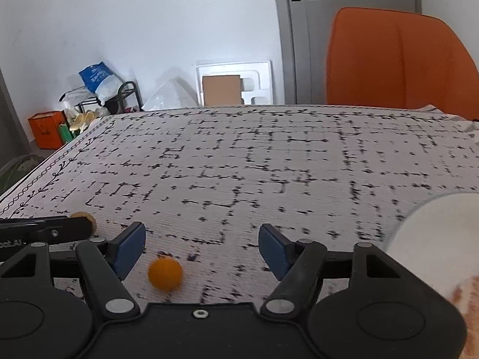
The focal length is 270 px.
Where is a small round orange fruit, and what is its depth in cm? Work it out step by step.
Position in the image: (165, 271)
Opposite edges: (149, 265), (181, 281)
Span in pixels = √((181 − 149)² + (281 − 265)²) = 36 px
Actual span ≈ 2.4 cm
Distance = focal length × actual span ÷ span in pixels = 270 × 2.4 ÷ 36 = 18.0 cm
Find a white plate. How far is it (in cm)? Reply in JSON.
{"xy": [421, 248], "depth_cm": 13.1}
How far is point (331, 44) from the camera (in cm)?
50.8
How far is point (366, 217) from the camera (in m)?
0.195
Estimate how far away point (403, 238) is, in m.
0.133
